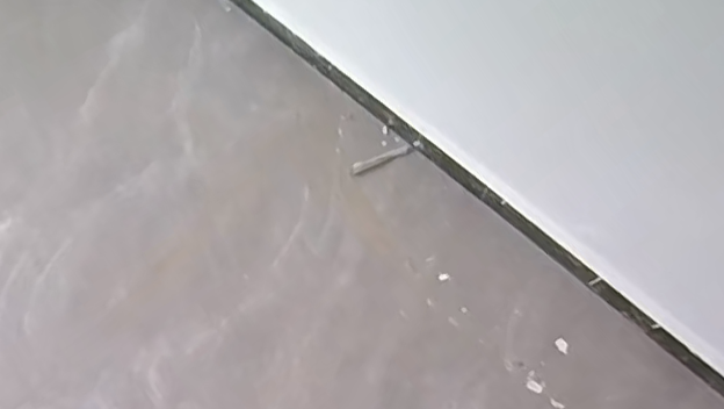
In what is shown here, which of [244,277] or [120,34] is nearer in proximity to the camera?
[244,277]

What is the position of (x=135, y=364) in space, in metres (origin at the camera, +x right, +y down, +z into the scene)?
(-0.366, 0.258, 1.096)

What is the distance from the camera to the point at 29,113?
1.286 metres

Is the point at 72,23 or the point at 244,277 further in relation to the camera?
the point at 72,23

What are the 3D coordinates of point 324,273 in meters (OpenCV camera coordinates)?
(-0.064, 0.116, 1.143)

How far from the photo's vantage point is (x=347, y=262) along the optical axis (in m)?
1.154

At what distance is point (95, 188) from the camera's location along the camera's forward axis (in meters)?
1.226

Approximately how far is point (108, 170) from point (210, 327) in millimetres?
364

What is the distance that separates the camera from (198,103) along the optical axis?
1259 millimetres

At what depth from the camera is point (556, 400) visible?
3.568 feet

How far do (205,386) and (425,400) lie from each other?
35.2 cm

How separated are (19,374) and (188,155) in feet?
1.488

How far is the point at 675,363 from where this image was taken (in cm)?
109.6

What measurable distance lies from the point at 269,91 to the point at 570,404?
753 mm

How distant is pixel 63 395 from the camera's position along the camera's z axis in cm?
108.6

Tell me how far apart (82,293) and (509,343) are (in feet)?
2.332

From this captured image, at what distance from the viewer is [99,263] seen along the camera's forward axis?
3.728 feet

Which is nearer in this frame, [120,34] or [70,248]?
[70,248]

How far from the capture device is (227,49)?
1278mm

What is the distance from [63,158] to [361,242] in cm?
58.5

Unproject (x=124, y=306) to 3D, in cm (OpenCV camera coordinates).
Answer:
(-39.1, 16.7, 111.7)
